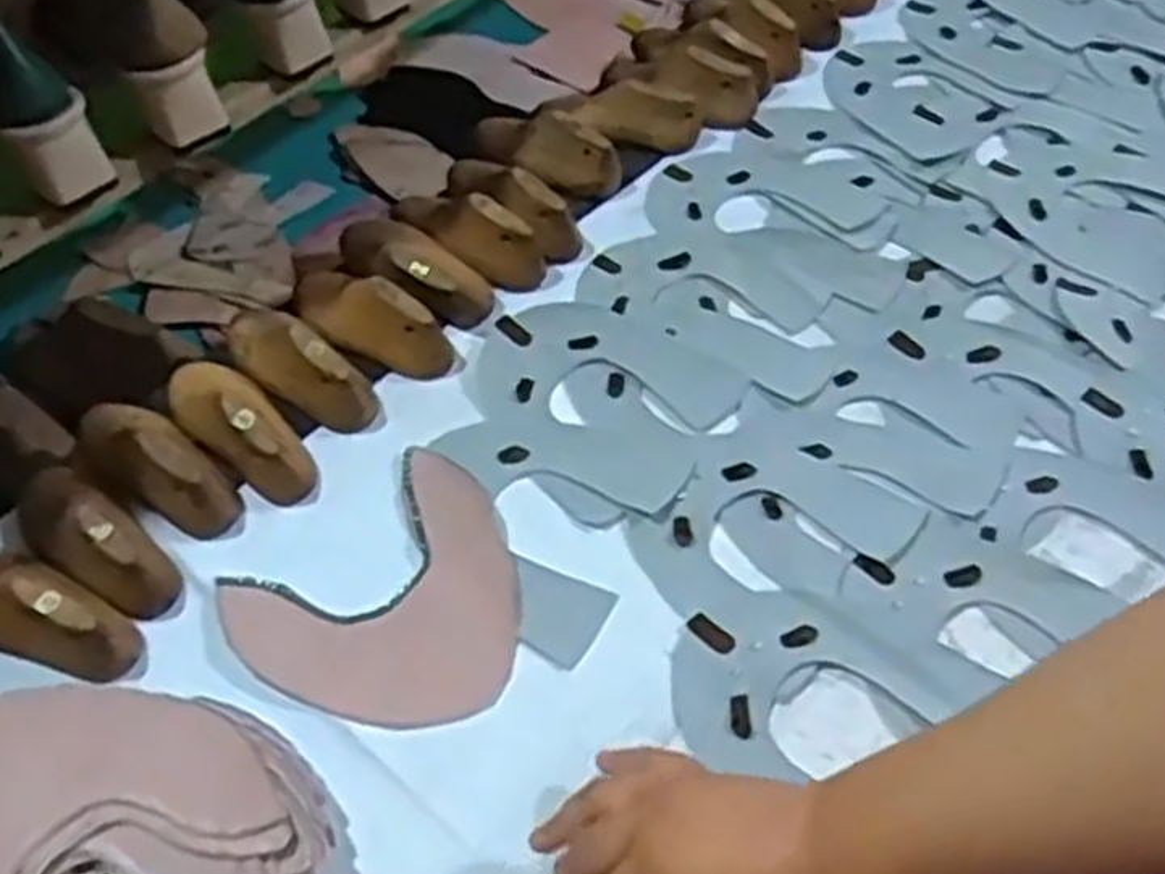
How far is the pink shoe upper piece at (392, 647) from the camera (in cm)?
67.4
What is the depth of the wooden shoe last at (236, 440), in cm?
74.5
